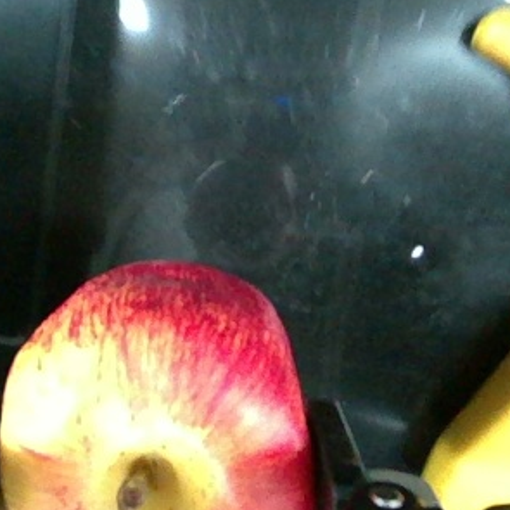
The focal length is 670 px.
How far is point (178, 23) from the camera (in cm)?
26.4
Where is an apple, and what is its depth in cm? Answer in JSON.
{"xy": [158, 450], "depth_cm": 12.5}
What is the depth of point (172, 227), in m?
0.278
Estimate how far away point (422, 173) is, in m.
0.260
